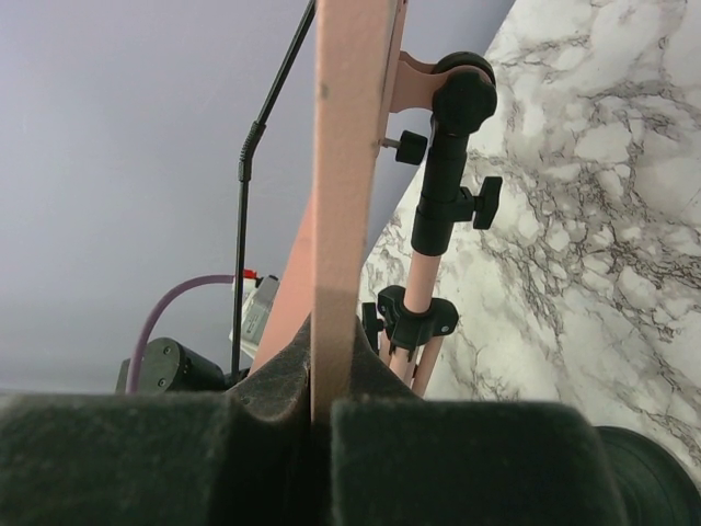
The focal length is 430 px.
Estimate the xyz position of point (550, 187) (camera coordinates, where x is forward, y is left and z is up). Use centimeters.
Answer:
(44.4, -20.4, 8.1)

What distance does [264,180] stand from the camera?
65.6 centimetres

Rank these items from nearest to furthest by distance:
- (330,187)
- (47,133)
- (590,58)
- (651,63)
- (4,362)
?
(330,187) < (651,63) < (590,58) < (47,133) < (4,362)

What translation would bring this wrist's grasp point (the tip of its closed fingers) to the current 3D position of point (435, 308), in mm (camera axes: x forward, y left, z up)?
(193, -71, -14)

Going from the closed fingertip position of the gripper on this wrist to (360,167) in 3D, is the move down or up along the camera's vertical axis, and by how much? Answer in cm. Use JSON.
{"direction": "up", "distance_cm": 3.3}

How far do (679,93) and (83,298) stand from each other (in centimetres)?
80.3

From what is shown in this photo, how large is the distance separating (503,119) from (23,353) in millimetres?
824

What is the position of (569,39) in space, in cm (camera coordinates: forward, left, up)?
(47.0, -23.8, 25.0)

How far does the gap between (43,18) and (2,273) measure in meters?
0.365

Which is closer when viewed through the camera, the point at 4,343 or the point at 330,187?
the point at 330,187

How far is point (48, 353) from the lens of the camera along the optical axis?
0.720 m

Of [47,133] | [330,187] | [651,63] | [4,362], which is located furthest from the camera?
[4,362]

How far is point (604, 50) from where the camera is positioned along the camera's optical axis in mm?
429

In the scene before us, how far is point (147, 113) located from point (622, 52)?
553mm

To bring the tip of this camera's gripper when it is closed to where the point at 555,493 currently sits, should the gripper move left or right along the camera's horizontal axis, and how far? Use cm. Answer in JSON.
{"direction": "right", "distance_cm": 2.0}

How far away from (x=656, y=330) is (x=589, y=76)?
268 millimetres

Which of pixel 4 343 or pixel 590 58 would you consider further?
pixel 4 343

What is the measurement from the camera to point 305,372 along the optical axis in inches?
3.63

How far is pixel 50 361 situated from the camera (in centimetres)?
73.1

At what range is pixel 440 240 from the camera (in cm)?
29.7

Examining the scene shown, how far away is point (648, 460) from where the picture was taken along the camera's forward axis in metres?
0.297

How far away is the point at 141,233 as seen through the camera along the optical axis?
65.1 cm

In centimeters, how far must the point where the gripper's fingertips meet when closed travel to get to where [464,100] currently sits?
16.5

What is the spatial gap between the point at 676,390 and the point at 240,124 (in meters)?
0.569

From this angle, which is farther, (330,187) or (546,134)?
(546,134)

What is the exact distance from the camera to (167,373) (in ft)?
1.106

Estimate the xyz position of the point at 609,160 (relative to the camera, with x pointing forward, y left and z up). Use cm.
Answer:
(39.4, -23.7, 9.8)
